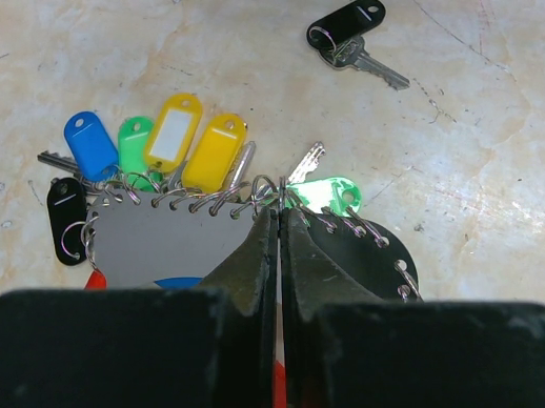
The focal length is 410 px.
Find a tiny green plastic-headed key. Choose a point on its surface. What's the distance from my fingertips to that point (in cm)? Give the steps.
Where the fingertips would meet: at (281, 219), depth ≈ 14.9 cm
Tiny green plastic-headed key: at (338, 192), depth ≈ 19.9 cm
Forward = object depth - fingertip depth = 19.9 - 14.9 = 5.0 cm
Right of the fingertips ≈ 2.8 cm
Down from the fingertips ≈ -0.7 cm
Total distance = √(forward² + right² + down²) = √(5.0² + 2.8² + (-0.7)²) = 5.8 cm
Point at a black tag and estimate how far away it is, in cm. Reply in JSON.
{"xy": [66, 202], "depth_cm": 21.8}
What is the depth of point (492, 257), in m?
0.184
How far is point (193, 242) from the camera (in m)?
0.174
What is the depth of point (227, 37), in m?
0.246
